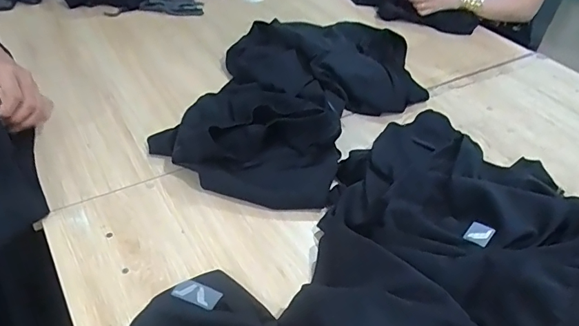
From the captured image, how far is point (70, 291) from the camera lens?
21.18 inches

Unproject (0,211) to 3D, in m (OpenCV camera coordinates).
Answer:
(-0.388, 0.064, 0.597)

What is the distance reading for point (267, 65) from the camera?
88.9 cm

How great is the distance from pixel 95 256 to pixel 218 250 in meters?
0.156

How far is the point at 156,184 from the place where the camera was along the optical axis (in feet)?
2.230

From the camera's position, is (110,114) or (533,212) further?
(110,114)

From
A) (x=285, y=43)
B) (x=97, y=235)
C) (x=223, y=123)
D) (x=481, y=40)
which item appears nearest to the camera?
(x=97, y=235)

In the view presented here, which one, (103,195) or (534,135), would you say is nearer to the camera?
(103,195)

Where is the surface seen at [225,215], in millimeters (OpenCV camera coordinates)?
(-94, 77, 650)

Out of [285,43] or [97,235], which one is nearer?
[97,235]

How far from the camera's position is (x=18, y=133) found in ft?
2.313

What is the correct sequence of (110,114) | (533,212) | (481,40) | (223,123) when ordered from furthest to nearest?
1. (481,40)
2. (110,114)
3. (223,123)
4. (533,212)

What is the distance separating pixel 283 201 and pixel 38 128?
0.420 m

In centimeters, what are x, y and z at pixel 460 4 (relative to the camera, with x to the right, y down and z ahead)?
(43.8, -40.5, 113.8)

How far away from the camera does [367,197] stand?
61.1 cm

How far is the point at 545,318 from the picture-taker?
38.1 centimetres

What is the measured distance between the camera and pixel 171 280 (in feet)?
1.794

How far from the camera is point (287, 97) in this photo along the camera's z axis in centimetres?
78.2

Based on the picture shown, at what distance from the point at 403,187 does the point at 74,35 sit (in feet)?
2.975

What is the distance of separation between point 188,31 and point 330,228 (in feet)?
2.267

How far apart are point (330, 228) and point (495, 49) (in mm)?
775

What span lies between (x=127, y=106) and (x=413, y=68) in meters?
0.610

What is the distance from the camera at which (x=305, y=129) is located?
69.5 cm
